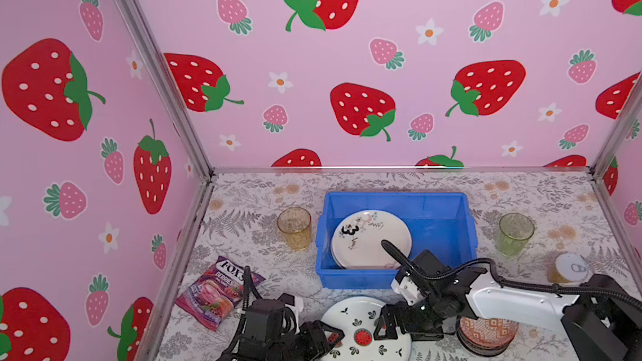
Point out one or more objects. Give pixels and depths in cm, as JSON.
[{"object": "green glass cup", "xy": [511, 240], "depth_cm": 98.6}, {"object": "amber glass cup", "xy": [296, 230], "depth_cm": 97.7}, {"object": "dark bottom bowl", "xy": [480, 350], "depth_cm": 81.6}]
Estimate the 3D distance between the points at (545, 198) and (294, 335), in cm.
79.5
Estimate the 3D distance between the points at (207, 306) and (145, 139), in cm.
42.2
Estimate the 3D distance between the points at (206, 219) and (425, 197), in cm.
59.9
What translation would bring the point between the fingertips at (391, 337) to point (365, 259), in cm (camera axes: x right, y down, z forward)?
-5.9, -15.3, 11.5
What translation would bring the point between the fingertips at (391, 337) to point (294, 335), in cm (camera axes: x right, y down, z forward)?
-18.6, -3.5, -10.0
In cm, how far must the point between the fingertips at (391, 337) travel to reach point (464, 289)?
28.2
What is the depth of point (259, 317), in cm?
67.6
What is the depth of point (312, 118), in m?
1.145
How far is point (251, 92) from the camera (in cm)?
107.9
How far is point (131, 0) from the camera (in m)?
0.865
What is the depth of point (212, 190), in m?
1.201
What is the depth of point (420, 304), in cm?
79.2
